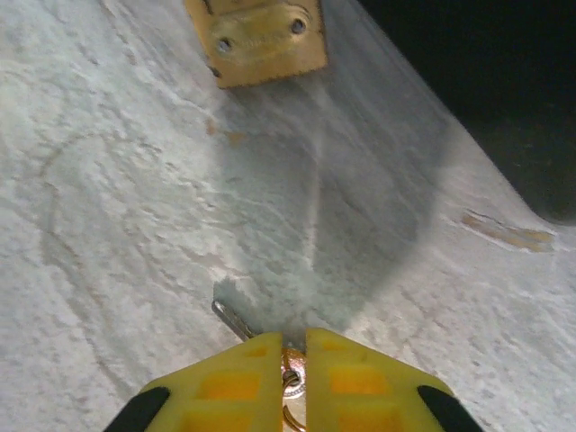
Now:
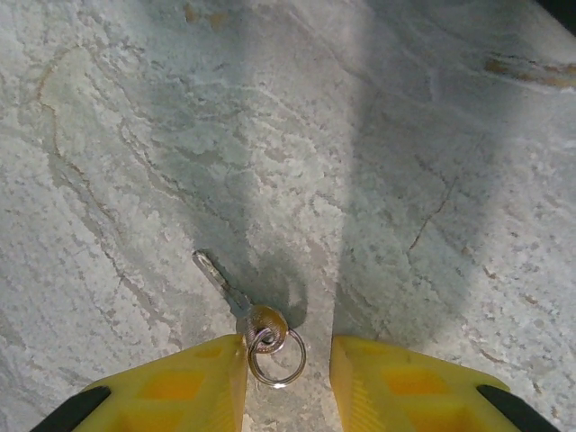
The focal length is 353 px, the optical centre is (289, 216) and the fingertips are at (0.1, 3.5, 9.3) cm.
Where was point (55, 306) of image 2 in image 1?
[19, 387]
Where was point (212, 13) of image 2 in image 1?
[232, 132]
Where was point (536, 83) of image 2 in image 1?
[501, 240]
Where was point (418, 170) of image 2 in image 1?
[400, 298]
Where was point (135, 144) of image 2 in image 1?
[137, 236]
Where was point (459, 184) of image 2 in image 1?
[434, 315]
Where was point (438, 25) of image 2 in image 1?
[428, 180]
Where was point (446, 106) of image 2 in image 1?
[428, 247]
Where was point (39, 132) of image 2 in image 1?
[35, 208]
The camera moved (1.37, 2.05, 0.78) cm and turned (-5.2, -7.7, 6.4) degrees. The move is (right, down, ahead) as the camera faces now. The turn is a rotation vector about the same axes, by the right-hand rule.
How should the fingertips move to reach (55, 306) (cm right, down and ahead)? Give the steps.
Same point in image 1: (19, 387)
Lens distortion: small
Without the rotation = (19, 387) rotated by (5.2, 7.7, -6.4) degrees = (112, 360)
Disparity in x = 112 − 55 = 57 px
Pixels from centre = 112 − 289 = -177 px
Depth = (focal length × move right − pixels from centre × move ahead) ÷ disparity = (353 × 1.37 − (-177) × 0.78) ÷ 57 = (483.61 − (-138.06)) ÷ 57 = 621.67 ÷ 57 = 10.9 cm
Right of the camera = (x − centre x) × depth ÷ focal length = (55 − 289) × 10.9 ÷ 353 = -7.2 cm
Down from the camera = (y − centre y) × depth ÷ focal length = (306 − 216) × 10.9 ÷ 353 = 2.8 cm
From the fingertips = (right, down, depth) − fingertips = (-7.2, 2.8, 10.9) − (0.1, 3.5, 9.3) = (-7.3, -0.7, 1.6) cm
Between the fingers? no
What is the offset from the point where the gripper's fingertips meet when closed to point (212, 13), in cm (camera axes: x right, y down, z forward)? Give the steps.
Same point in image 1: (232, 132)
Lens distortion: small
Without the rotation = (232, 132) rotated by (5.2, 7.7, -6.4) degrees = (268, 103)
Disparity in y = 103 − 13 = 90 px
Pixels from centre = 103 − 216 = -113 px
Depth = (focal length × move down − pixels from centre × move ahead) ÷ disparity = (353 × 2.05 − (-113) × 0.78) ÷ 90 = (723.65 − (-88.14)) ÷ 90 = 811.79 ÷ 90 = 9.0 cm
Right of the camera = (x − centre x) × depth ÷ focal length = (212 − 289) × 9.0 ÷ 353 = -2.0 cm
Down from the camera = (y − centre y) × depth ÷ focal length = (13 − 216) × 9.0 ÷ 353 = -5.2 cm
From the fingertips = (right, down, depth) − fingertips = (-2.0, -5.2, 9.0) − (0.1, 3.5, 9.3) = (-2.1, -8.7, -0.3) cm
Between the fingers? no
